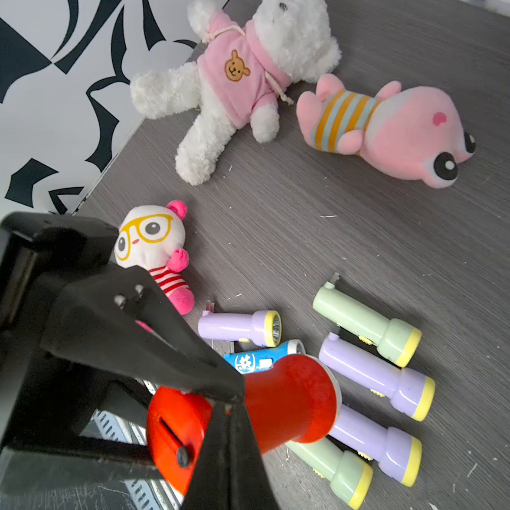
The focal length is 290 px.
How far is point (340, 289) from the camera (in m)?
0.40
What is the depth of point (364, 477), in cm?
31.9
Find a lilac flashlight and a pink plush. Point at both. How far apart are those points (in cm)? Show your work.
Lilac flashlight: at (406, 386), depth ≈ 31.5 cm
Pink plush: at (400, 129), depth ≈ 32.2 cm
Offset across the image ≈ 26.2 cm
Depth offset = 32.2 - 31.5 = 0.7 cm
Total distance = √(offset across the image² + depth offset²) = √(26.2² + 0.7²) = 26.2 cm
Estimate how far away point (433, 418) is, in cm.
33.2
